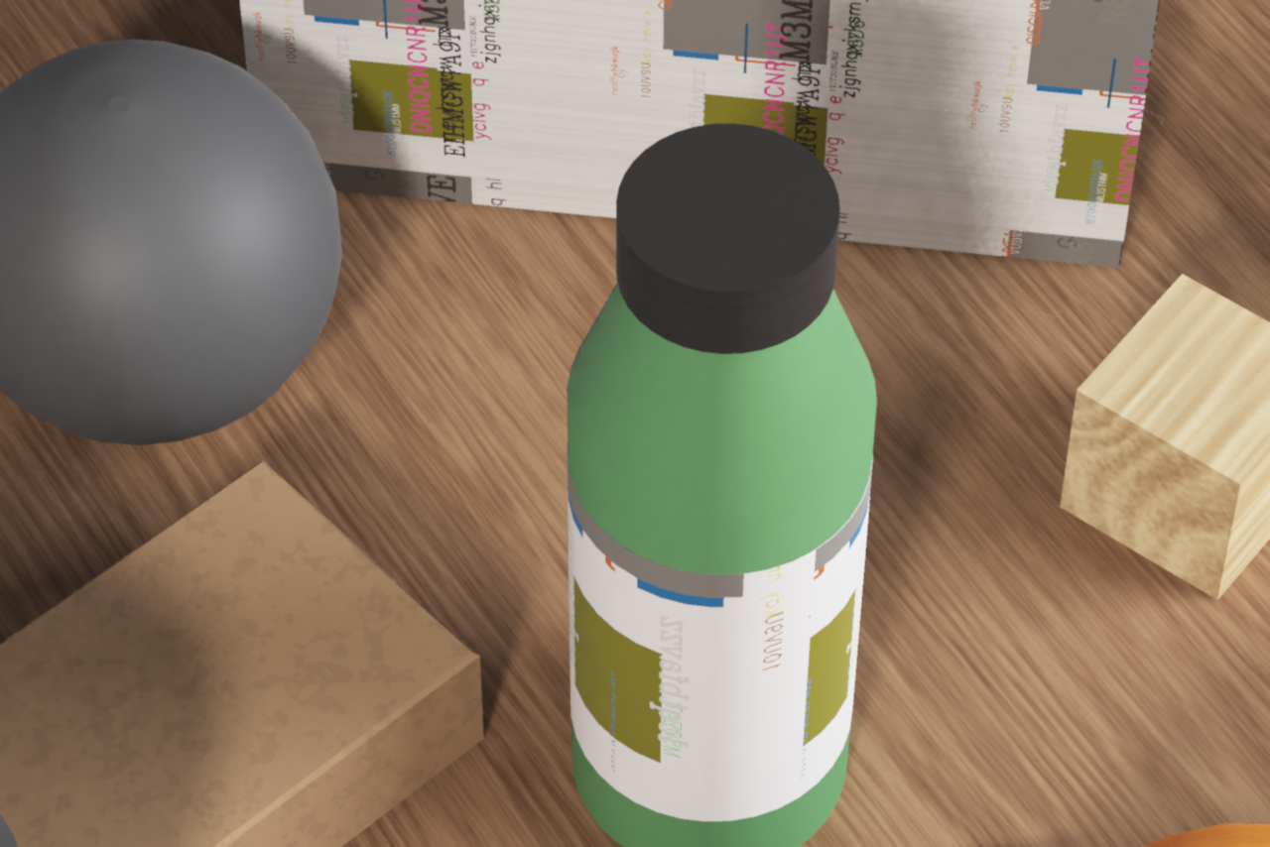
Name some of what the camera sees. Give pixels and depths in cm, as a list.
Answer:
- block (1179, 438): 64.6 cm
- ball (157, 242): 63.5 cm

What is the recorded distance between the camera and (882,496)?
678 mm

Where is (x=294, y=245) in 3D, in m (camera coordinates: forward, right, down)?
(0.649, -0.055, -0.029)

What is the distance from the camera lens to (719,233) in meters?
0.539

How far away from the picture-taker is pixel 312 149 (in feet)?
2.172

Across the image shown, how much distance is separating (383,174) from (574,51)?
5.0 cm

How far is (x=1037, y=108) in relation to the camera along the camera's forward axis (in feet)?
2.230

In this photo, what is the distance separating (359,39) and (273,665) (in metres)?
0.120

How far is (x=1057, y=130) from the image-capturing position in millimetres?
683

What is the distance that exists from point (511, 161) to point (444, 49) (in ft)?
0.095

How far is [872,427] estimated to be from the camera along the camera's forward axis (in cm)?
57.1

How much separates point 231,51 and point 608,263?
86 mm

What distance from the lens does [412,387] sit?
69.2 centimetres

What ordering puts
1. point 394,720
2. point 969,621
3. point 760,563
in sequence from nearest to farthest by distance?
point 760,563 → point 394,720 → point 969,621

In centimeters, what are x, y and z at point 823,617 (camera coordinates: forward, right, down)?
(58.9, 2.7, 2.8)

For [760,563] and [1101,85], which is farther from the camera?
[1101,85]

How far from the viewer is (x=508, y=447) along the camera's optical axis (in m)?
0.684

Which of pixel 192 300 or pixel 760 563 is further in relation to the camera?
pixel 192 300
